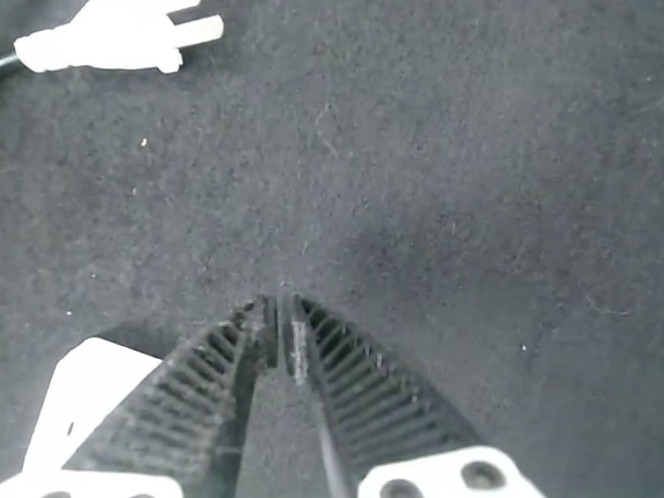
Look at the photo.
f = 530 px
Operator: Measure how far point (483, 315) and point (338, 334) are from each other.
A: 1.3 in
B: 2.5 in
C: 0.4 in
D: 0.7 in
Robot: B
Operator: Which is nearest the camera out of point (338, 334) and point (629, 206)?
A: point (629, 206)
B: point (338, 334)
Robot: B
Operator: Find the distance between point (483, 315) and the camera.
A: 12.7 in
B: 6.3 in
Robot: B
Operator: If I drew a straight line from point (138, 30) to point (123, 322), how long would it be?
A: 3.2 in
B: 1.5 in
Robot: A
Operator: Estimate depth: point (123, 322).
A: 9.7 in
B: 3.8 in
C: 6.1 in
D: 15.5 in
Robot: C
